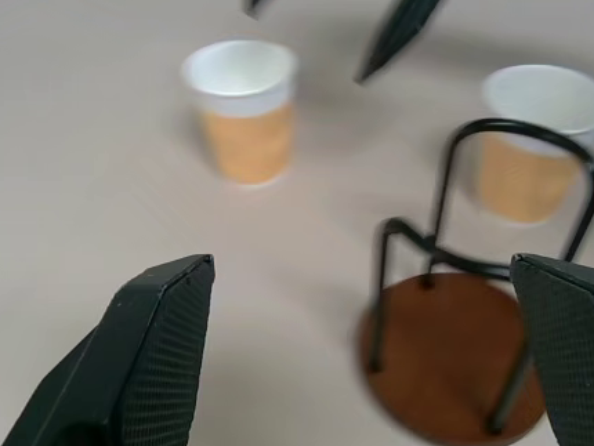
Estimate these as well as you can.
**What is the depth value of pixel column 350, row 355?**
approximately 299 millimetres

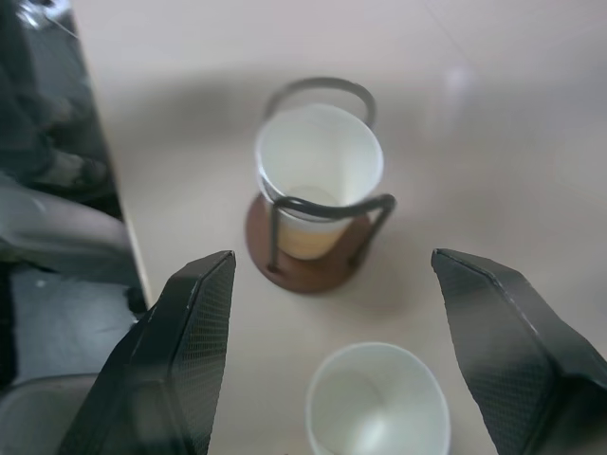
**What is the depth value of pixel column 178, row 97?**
approximately 365 millimetres

